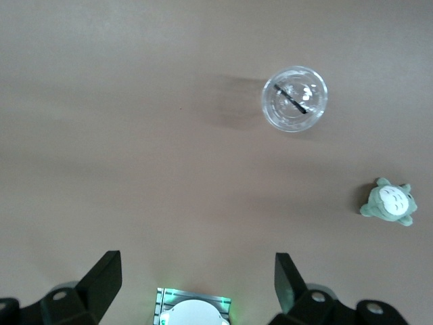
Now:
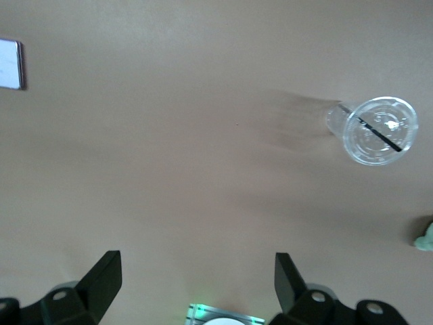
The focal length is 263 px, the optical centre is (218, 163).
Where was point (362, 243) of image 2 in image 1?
[312, 215]
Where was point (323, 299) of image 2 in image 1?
on the gripper
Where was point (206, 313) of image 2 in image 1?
[174, 297]
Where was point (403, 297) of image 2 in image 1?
[357, 264]
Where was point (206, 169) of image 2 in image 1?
[157, 154]
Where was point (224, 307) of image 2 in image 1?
[192, 290]
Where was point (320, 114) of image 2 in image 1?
[256, 93]
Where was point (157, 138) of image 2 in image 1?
[107, 127]
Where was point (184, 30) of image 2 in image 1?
[120, 23]
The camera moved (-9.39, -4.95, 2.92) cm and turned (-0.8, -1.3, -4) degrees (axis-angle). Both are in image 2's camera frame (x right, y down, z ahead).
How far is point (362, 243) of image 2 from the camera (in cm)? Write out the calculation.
Same point in image 1: (312, 215)
Lens distortion: small
Corrected for the turn = (312, 215) rotated by (0.8, 1.3, 4) degrees = (315, 218)
Disparity in x = 315 - 362 = -47 px
Pixels from centre = 315 - 218 = 97 px
Depth = (focal length × move right - pixels from centre × move ahead) / disparity = (263 × (-9.39) - 97 × 2.92) / (-47) = (-2469.57 - 283.24) / (-47) = -2752.81 / (-47) = 58.6 cm
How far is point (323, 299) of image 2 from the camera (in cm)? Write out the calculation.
Same point in image 1: it moves with the camera, so can't triangulate
Depth ≈ 10.2 cm
